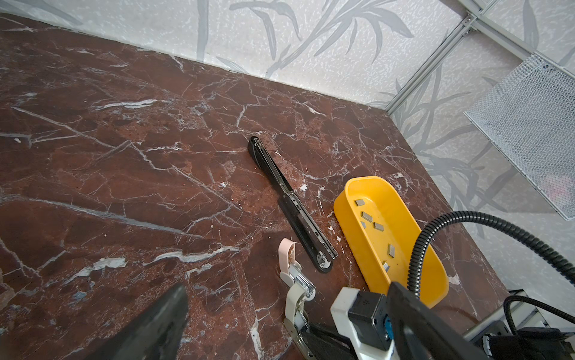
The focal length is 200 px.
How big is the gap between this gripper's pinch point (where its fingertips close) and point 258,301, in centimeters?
23.6

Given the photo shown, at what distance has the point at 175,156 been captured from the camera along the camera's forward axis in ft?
1.20

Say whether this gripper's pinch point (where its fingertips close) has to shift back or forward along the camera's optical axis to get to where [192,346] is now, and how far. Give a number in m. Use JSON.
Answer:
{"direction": "forward", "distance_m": 0.148}

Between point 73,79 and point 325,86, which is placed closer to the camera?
point 73,79

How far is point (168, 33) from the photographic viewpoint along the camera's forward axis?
502 millimetres

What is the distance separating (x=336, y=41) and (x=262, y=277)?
0.67 meters

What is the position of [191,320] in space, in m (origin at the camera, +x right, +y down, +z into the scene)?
(-0.120, 0.167, 0.255)

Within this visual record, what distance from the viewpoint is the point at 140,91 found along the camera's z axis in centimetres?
41.1

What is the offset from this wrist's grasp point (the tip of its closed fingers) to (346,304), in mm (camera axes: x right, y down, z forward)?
(57, 58, 93)

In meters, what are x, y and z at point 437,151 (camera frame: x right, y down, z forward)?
(0.585, -0.100, 0.784)

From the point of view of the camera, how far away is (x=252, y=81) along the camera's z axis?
0.59 metres

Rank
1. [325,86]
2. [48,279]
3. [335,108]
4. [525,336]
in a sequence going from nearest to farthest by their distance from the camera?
[48,279] < [525,336] < [335,108] < [325,86]

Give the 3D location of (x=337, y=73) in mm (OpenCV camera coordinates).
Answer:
(184, -357, 728)

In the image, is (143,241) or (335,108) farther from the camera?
(335,108)

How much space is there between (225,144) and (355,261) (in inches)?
13.59

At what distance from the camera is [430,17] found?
2.164 feet

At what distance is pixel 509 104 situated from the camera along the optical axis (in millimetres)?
568

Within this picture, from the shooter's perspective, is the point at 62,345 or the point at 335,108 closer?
the point at 62,345

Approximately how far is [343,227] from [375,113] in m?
0.60

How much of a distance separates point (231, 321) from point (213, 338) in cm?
2.6

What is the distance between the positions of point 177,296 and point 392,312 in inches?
3.72

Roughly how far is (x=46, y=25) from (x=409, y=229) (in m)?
0.85

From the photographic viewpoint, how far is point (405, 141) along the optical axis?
81.0 centimetres

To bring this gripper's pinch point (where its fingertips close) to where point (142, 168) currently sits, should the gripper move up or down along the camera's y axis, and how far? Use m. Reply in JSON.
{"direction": "up", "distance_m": 0.067}

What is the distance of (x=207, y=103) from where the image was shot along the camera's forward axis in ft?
1.54

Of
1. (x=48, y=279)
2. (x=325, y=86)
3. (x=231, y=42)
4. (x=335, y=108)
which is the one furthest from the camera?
(x=325, y=86)

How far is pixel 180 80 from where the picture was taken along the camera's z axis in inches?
18.64
